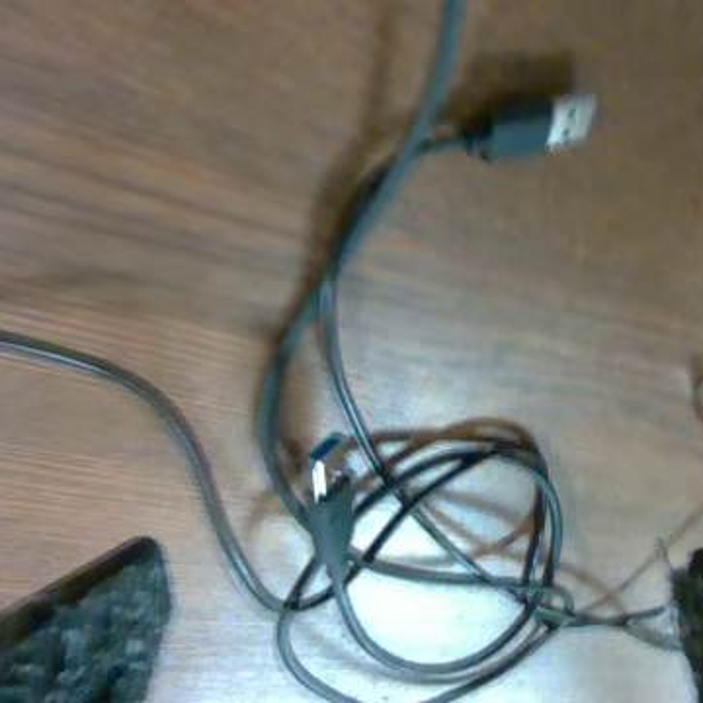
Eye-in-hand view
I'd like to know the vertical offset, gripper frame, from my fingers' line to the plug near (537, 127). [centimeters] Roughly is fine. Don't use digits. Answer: Up by five centimetres
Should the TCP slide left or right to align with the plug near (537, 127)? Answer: Right
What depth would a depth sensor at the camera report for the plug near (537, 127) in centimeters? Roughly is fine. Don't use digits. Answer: Sixteen centimetres
